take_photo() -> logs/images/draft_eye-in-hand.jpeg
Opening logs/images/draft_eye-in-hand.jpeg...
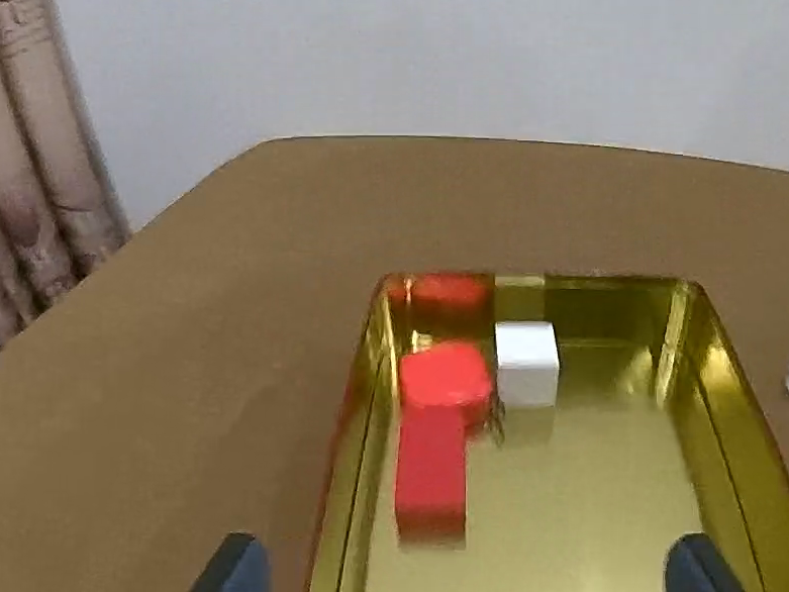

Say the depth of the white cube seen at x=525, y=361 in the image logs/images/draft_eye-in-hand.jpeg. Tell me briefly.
0.331 meters or so.
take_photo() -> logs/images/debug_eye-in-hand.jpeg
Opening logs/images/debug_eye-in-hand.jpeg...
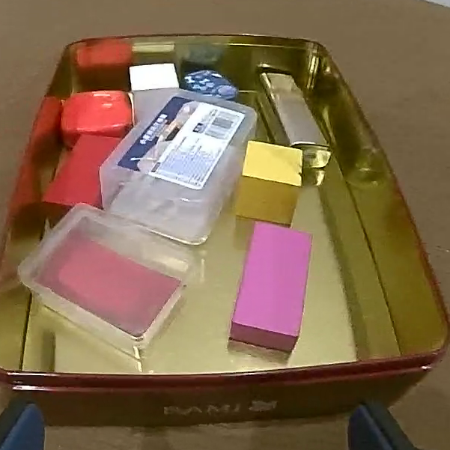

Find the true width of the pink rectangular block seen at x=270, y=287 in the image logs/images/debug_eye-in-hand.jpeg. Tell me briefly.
Approximately 0.028 meters.
